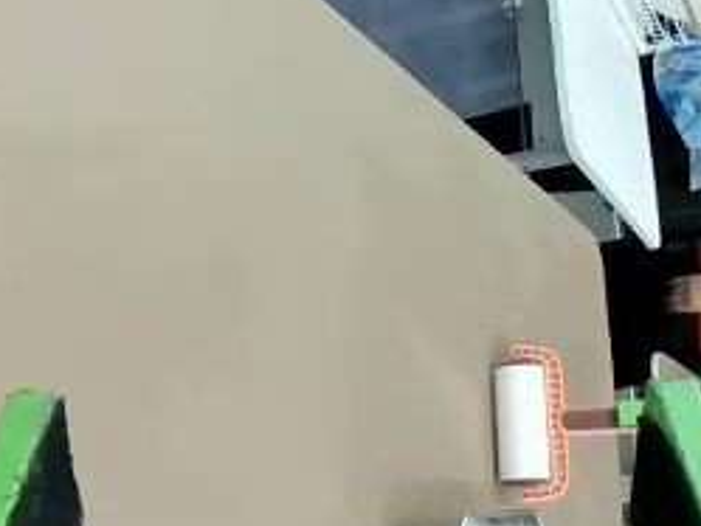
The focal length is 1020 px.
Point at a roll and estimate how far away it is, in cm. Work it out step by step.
Pixel: (522, 395)
Edge pixels: (519, 364), (524, 485)
Size in pixels = √((524 − 519)² + (485 − 364)²) = 121 px
Actual size ≈ 10.6 cm
Distance = focal length × actual size ÷ size in pixels = 1020 × 10.6 ÷ 121 = 89.4 cm
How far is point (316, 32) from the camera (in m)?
0.700
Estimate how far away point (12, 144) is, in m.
0.422
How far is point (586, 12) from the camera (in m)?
1.556
